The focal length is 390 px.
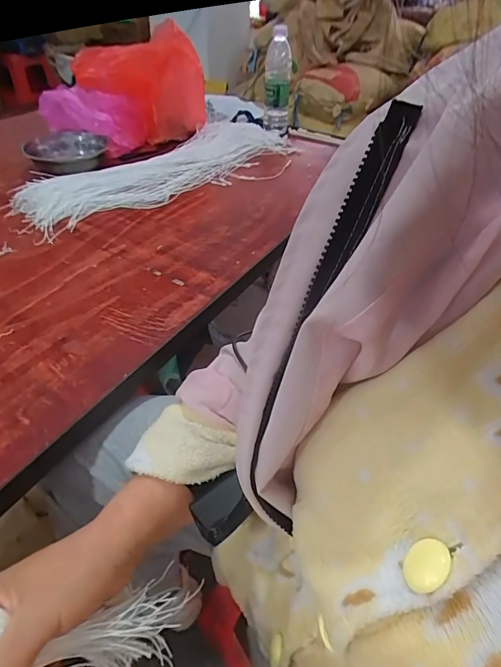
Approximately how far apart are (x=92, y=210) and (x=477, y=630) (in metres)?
0.700

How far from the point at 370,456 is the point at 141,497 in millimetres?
181

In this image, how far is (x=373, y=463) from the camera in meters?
0.194

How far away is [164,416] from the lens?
34.6 centimetres

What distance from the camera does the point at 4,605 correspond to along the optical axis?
0.250 m

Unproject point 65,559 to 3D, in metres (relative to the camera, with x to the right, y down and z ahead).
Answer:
(-0.127, 0.155, 0.269)

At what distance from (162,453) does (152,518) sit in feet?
0.152

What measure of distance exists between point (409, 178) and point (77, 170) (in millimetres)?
726

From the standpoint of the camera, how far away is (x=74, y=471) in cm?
38.9

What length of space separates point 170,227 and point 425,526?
1.854ft

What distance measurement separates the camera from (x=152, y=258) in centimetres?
56.4

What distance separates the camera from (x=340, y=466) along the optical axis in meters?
0.207

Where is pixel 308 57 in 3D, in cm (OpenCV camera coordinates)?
(34.3, -163.6, 232.8)

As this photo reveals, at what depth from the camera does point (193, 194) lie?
0.722 metres

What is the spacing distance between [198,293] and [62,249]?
222mm

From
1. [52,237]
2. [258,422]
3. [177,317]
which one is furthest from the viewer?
[52,237]

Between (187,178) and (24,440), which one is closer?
(24,440)

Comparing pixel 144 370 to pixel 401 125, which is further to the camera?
pixel 144 370

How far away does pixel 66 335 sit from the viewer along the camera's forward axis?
445 millimetres

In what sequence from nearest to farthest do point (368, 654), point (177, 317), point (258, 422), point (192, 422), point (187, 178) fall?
point (368, 654)
point (258, 422)
point (192, 422)
point (177, 317)
point (187, 178)

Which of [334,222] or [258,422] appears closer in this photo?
[334,222]

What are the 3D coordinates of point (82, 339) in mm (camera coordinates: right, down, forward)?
(-188, 6, 441)

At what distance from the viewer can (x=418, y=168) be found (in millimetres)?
167
